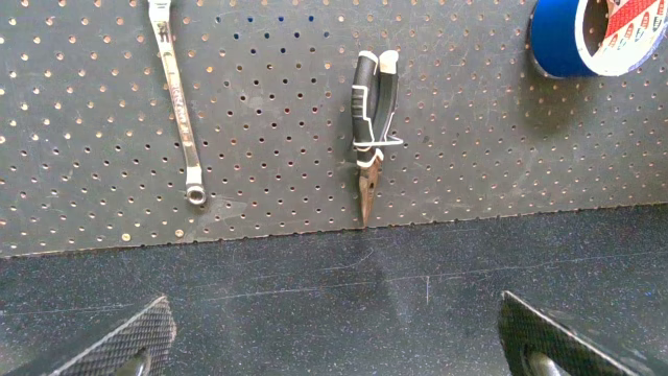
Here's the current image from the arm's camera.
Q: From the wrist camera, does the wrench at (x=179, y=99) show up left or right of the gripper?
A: left
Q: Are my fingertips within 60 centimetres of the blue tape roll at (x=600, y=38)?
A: Yes.
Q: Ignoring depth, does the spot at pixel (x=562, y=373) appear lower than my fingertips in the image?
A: Yes.
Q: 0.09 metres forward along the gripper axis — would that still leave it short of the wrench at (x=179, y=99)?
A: Yes.
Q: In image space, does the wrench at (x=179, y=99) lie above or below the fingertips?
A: Above.
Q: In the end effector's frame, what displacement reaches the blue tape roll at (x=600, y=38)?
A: 24.6 centimetres right; 5.9 centimetres up; 30.3 centimetres forward.
